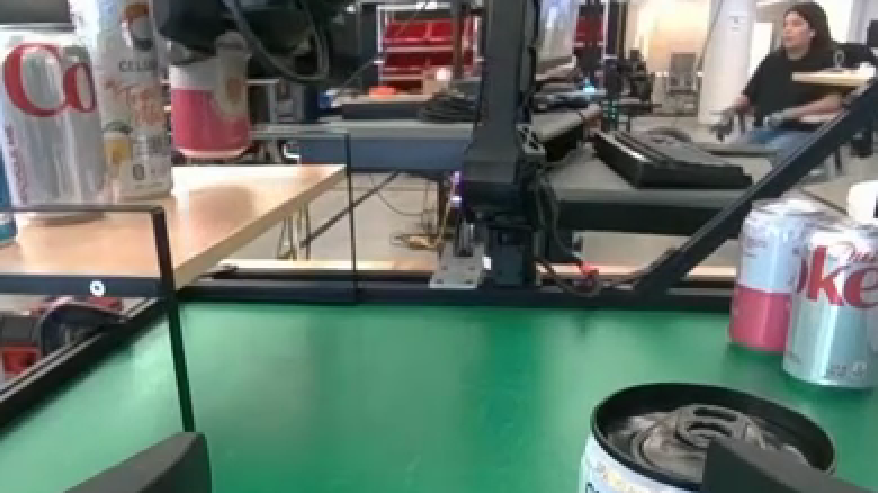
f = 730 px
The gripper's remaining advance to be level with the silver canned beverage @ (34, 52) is 373 millimeters.
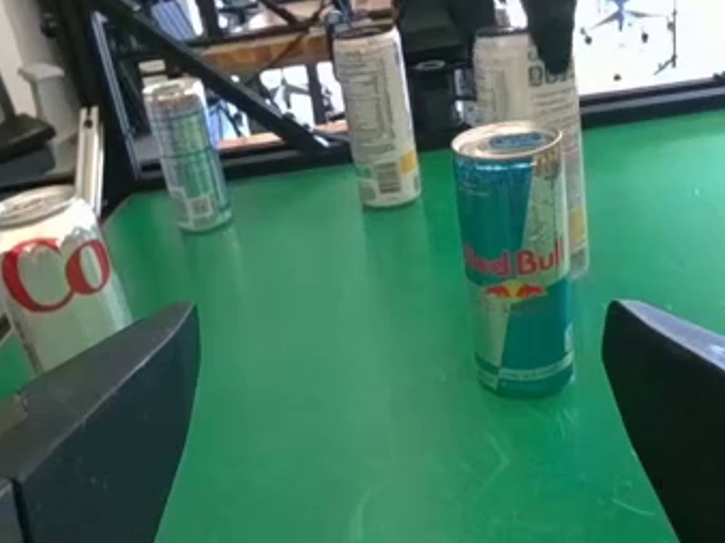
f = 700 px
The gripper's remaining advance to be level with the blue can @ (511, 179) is 205 millimeters.
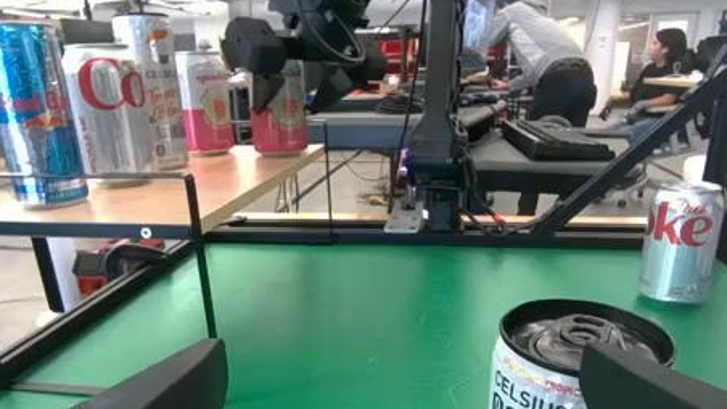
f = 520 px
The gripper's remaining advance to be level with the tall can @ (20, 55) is 301 millimeters.
